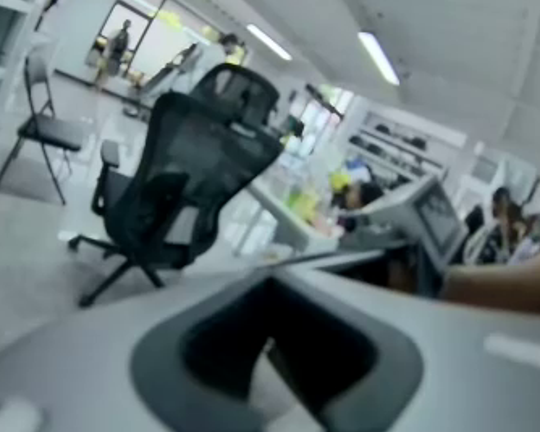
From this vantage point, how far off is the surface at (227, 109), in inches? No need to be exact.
27in from the camera.

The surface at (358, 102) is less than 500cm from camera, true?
Yes.

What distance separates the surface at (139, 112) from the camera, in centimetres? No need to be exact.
Estimated at 346cm.

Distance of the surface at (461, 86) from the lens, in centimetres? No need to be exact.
Roughly 248cm from the viewpoint.

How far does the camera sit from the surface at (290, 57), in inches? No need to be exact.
About 144in.

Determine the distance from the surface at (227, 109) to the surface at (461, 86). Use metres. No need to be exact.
Somewhere around 3.55m.

